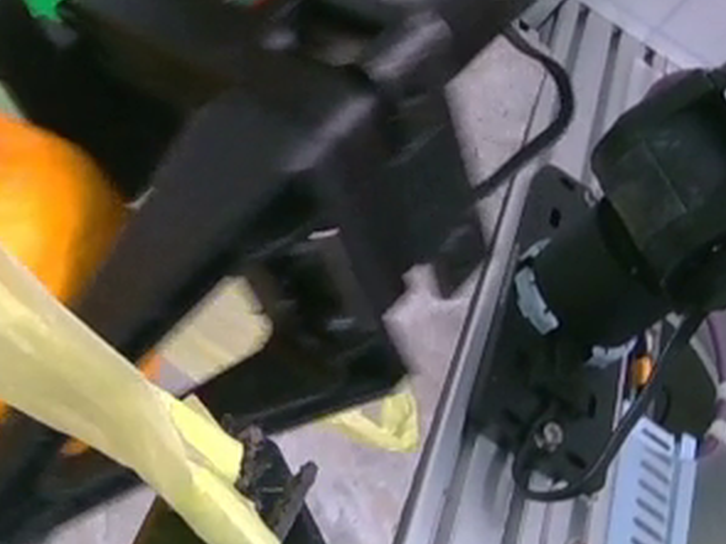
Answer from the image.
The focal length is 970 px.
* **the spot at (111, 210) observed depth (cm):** 16
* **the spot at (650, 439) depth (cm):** 52
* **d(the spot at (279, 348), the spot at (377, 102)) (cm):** 5
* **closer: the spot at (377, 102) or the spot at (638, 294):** spot at (377, 102)
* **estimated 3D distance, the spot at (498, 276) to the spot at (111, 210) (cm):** 38
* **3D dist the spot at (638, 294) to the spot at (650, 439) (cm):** 9
